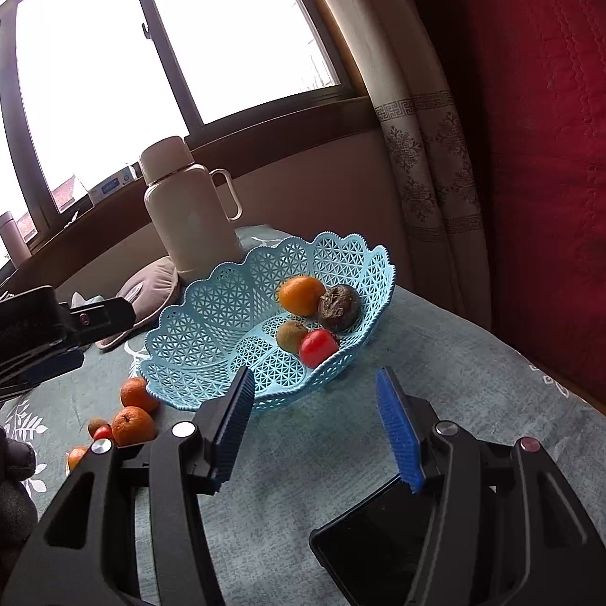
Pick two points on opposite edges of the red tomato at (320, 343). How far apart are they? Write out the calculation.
True span: about 2.9 cm
Edge pixels: (300, 360), (332, 334)
Apparent span = sqrt((332 - 300)^2 + (360 - 334)^2) = 41 px
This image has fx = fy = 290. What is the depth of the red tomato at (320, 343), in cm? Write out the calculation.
Distance from the camera = focal length * true span / apparent span = 290 * 2.9 / 41 = 20.5 cm
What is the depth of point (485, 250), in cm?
84.4
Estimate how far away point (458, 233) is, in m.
0.84
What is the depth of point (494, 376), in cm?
14.8
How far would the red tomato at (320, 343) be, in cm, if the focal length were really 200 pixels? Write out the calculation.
Distance from the camera = focal length * true span / apparent span = 200 * 2.9 / 41 = 14.1 cm
